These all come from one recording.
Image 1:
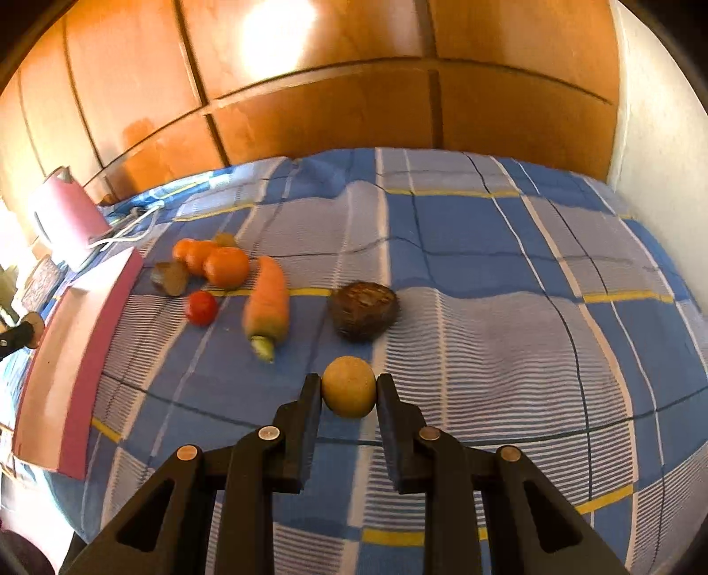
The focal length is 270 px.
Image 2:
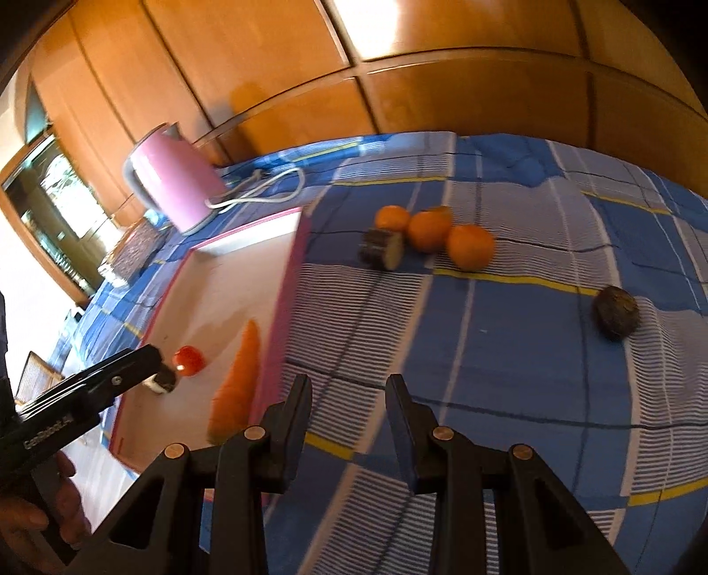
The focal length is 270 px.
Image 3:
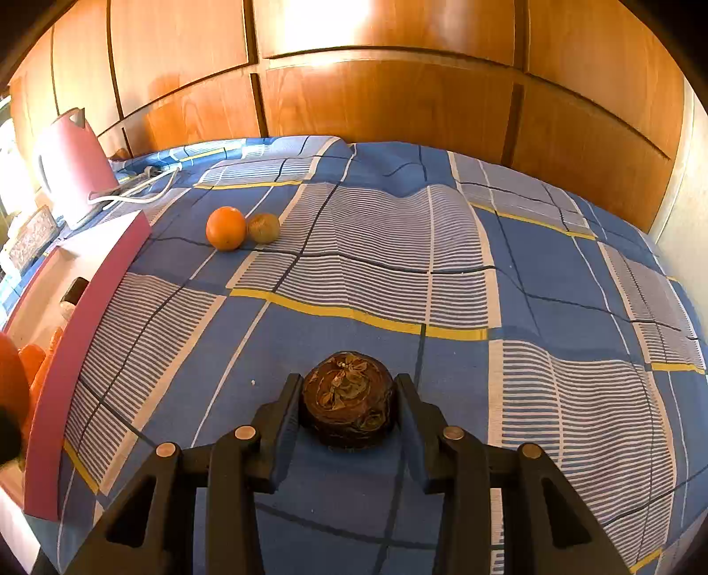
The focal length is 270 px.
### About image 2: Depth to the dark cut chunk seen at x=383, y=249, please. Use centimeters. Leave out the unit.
21.5

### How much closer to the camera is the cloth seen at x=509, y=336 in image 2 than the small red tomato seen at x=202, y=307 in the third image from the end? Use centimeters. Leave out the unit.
3.4

